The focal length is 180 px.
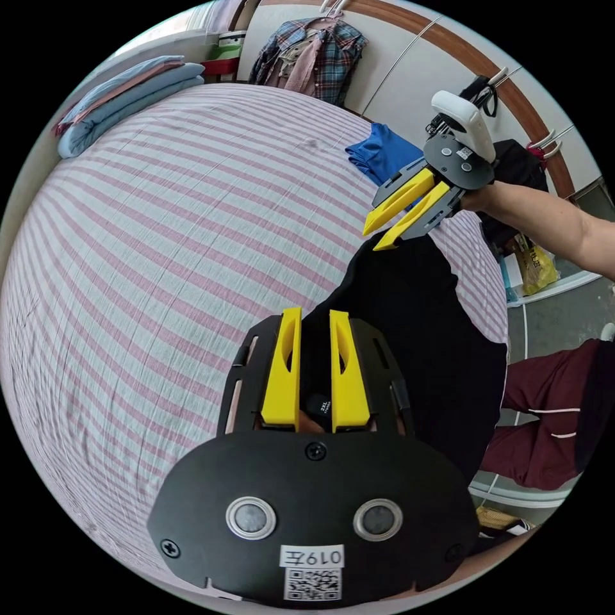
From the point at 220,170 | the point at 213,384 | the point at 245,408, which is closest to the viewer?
the point at 245,408

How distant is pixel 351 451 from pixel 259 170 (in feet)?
1.085

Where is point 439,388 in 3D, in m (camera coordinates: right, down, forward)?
(0.223, 0.132, 0.247)

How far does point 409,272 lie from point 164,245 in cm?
35.0

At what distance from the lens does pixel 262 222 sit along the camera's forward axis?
209 mm

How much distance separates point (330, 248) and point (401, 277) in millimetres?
120

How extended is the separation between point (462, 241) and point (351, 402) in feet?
1.764

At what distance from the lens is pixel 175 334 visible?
161mm

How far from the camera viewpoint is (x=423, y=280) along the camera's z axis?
269 millimetres

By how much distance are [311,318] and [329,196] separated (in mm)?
201

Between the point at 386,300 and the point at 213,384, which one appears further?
the point at 386,300

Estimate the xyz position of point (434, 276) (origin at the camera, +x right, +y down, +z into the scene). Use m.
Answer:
(0.225, -0.065, 0.278)

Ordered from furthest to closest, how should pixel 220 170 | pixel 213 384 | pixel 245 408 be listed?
pixel 220 170, pixel 213 384, pixel 245 408

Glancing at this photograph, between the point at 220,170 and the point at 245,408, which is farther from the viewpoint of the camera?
the point at 220,170

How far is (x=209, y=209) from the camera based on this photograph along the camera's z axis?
0.631 feet

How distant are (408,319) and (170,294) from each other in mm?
316

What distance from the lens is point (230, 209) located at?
0.201 m

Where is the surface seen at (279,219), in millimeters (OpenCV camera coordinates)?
(-40, -121, 216)

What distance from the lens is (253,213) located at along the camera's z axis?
20.8cm

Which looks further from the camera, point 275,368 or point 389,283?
point 389,283

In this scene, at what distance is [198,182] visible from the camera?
0.192 meters

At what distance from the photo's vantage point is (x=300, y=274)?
0.208m

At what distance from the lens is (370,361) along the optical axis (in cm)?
8.3
